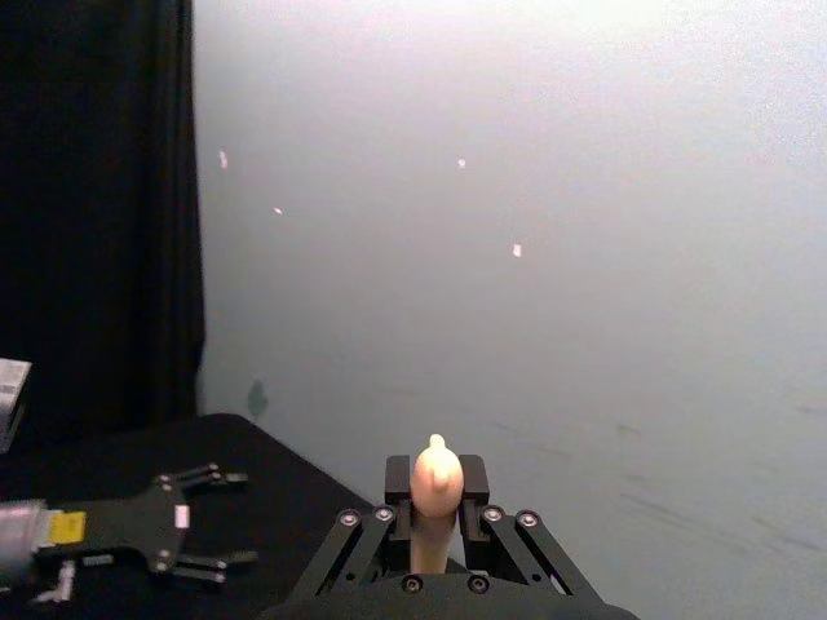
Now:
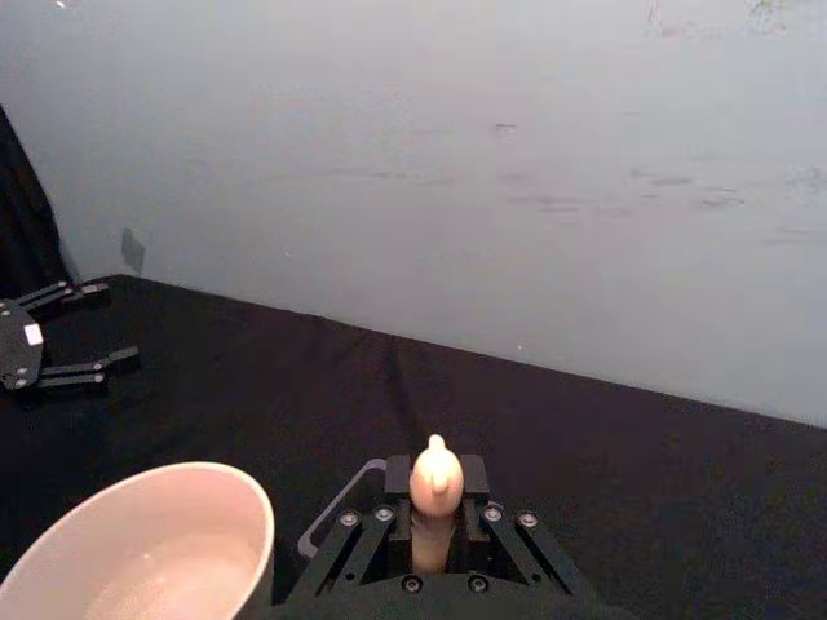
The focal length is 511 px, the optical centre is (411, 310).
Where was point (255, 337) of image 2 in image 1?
hidden
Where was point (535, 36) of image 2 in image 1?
[673, 367]
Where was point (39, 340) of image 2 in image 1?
[184, 524]
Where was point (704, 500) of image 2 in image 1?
out of view
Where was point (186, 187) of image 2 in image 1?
[323, 370]
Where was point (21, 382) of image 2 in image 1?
[160, 566]
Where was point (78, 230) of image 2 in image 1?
[218, 366]
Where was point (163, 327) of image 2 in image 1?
[264, 491]
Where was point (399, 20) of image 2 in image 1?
[550, 312]
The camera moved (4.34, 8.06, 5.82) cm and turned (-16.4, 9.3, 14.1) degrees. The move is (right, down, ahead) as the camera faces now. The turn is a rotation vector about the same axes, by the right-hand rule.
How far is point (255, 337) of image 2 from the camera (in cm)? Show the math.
In image 1: hidden, so can't triangulate
Depth ~ 58.3 cm
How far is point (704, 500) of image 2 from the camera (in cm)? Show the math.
In image 1: out of view, so can't triangulate
Depth ~ 32.6 cm
